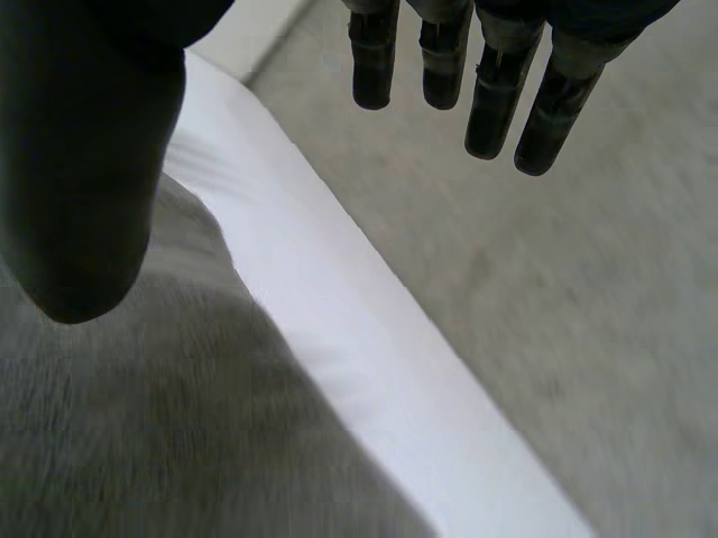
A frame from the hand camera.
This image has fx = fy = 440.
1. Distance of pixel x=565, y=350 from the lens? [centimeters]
56
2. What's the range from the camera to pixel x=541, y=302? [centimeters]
58
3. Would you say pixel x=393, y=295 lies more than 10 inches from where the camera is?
Yep
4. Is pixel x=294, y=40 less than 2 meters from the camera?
Yep
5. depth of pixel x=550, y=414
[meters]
0.56
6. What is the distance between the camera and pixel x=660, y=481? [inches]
19
